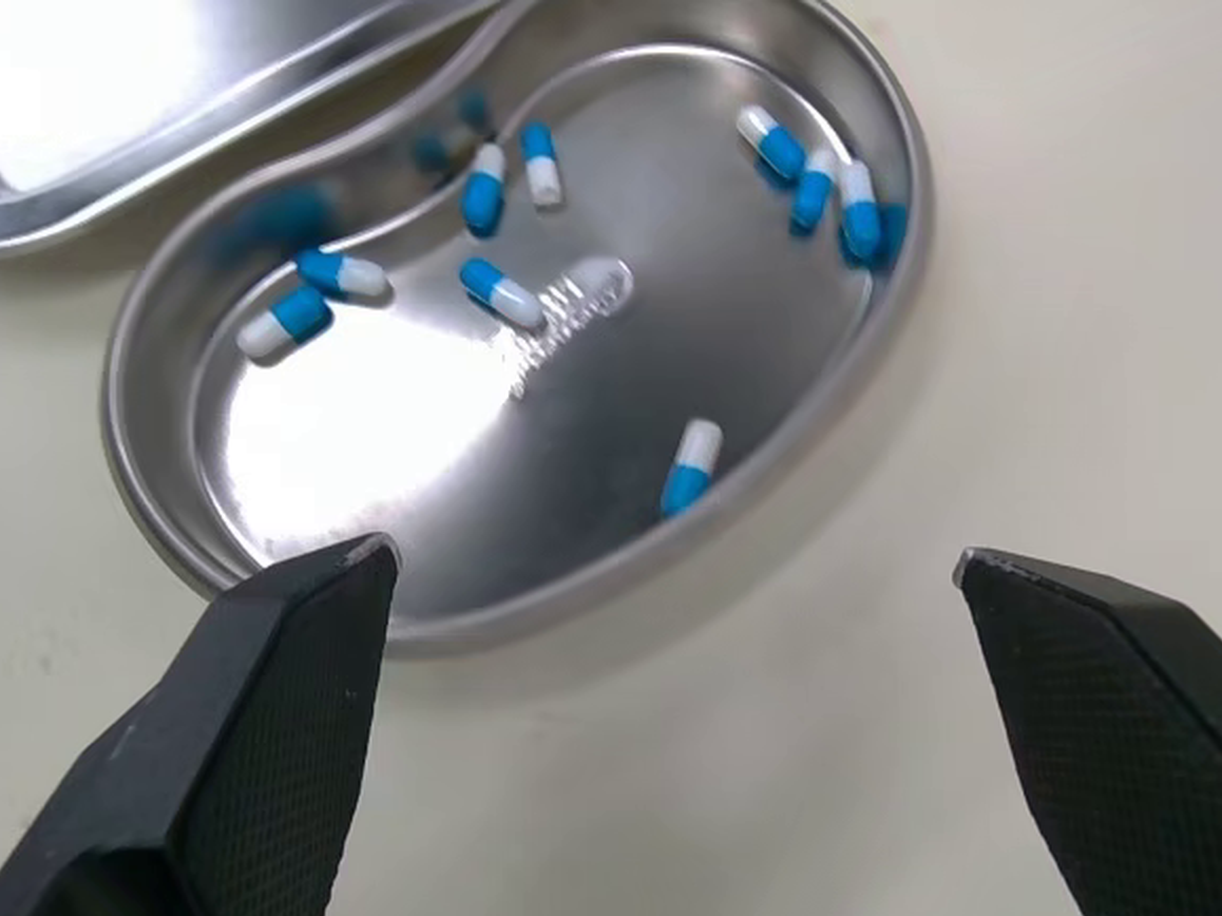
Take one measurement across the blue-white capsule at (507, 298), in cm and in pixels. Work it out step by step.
Real size ≈ 2.2 cm
Edge pixels: (462, 266), (543, 324)
Size in pixels = √((543 - 462)² + (324 - 266)²) = 100 px
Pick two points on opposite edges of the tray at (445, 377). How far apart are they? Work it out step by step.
Real size ≈ 17.4 cm
Edge pixels: (170, 558), (893, 83)
Size in pixels = √((893 - 170)² + (558 - 83)²) = 865 px
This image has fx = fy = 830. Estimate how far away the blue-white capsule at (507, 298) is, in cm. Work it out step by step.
Distance = focal length × real size / size in pixels = 830 × 2.2 / 100 = 18.3 cm
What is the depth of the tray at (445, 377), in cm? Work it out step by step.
Distance = focal length × real size / size in pixels = 830 × 17.4 / 865 = 16.7 cm
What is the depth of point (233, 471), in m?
0.17
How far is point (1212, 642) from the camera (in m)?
0.07
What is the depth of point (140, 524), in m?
0.15
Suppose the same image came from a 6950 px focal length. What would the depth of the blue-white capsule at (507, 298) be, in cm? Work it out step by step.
Distance = focal length × real size / size in pixels = 6950 × 2.2 / 100 = 152.9 cm
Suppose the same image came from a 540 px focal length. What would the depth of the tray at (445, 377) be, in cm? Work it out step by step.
Distance = focal length × real size / size in pixels = 540 × 17.4 / 865 = 10.9 cm
